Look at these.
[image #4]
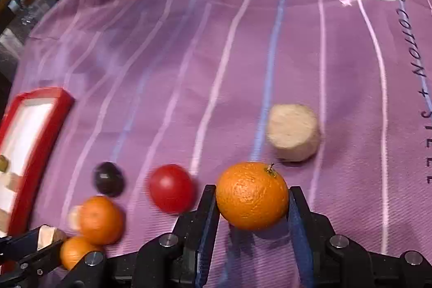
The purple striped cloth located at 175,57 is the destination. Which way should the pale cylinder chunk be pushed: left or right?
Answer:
left
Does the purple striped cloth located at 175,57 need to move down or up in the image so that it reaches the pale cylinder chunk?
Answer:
down
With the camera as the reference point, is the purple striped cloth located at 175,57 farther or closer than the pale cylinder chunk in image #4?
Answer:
farther
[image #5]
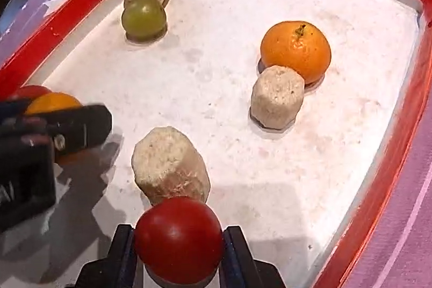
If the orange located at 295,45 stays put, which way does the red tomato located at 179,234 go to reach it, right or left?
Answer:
right
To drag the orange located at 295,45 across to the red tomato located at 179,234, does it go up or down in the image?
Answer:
down
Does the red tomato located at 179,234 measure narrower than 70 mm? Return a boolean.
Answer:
true
